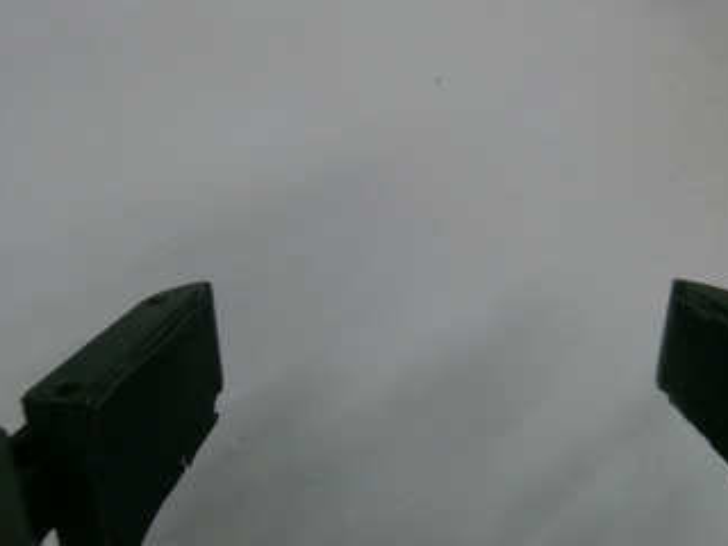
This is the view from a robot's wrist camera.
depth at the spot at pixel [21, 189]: 15.7 cm
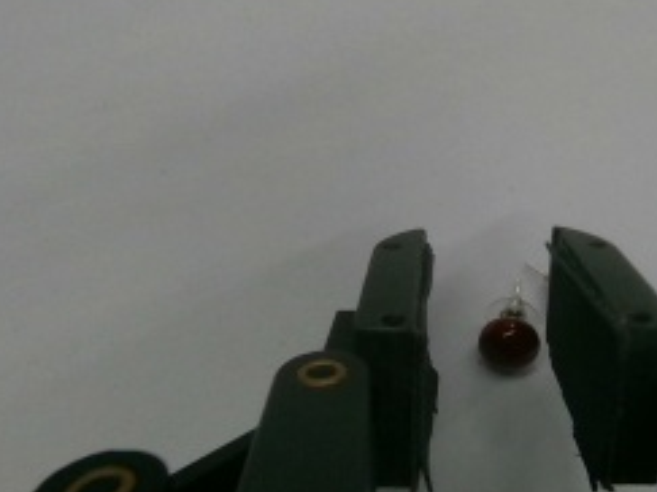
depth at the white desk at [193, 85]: 15.1 cm
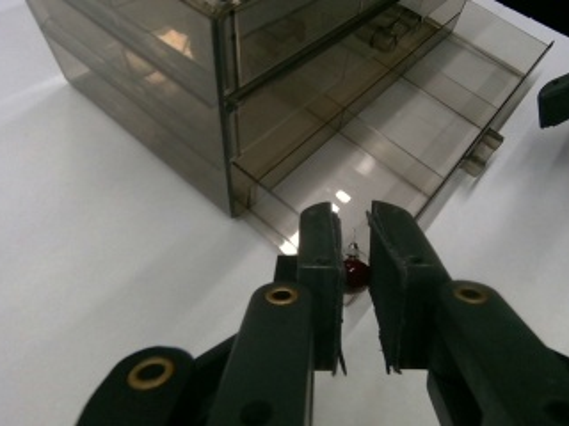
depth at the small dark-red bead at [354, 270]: 8.9 cm
